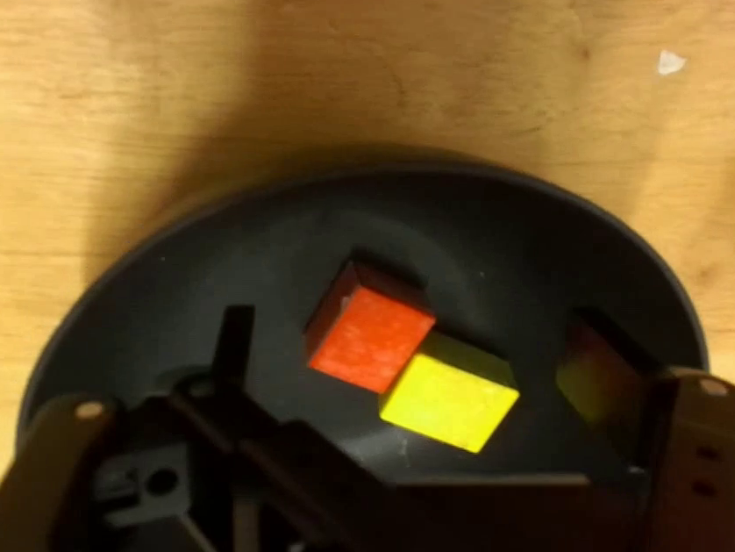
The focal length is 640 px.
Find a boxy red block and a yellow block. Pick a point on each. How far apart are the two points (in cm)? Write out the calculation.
Boxy red block: pixel (374, 319), depth ≈ 18.8 cm
Yellow block: pixel (448, 402), depth ≈ 20.4 cm
Gap in the image plane ≈ 3.7 cm
Depth gap = 20.4 - 18.8 = 1.6 cm
Straight-line distance = √(gap in the image plane² + depth gap²) = √(3.7² + 1.6²) = 4.0 cm
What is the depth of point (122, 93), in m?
0.173
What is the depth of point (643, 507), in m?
0.079
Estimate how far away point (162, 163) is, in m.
0.184
